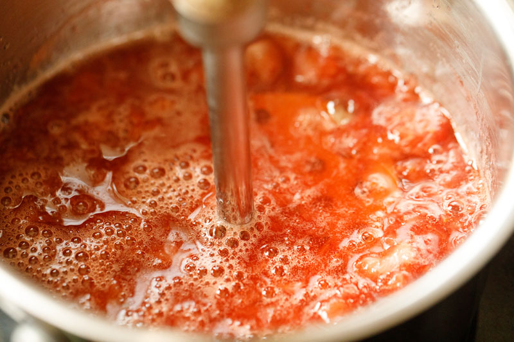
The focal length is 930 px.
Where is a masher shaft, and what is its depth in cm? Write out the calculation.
Pixel: (229, 131)
Edges: (223, 47), (237, 224)
Apparent span = sqrt((237 - 223)**2 + (224 - 47)**2) = 178 px
Real span ~ 8.5 cm
Distance from the camera = focal length * real span / apparent span = 930 * 8.5 / 178 = 44.4 cm
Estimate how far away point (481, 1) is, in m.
0.488
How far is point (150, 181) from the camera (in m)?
0.542
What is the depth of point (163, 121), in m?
0.584
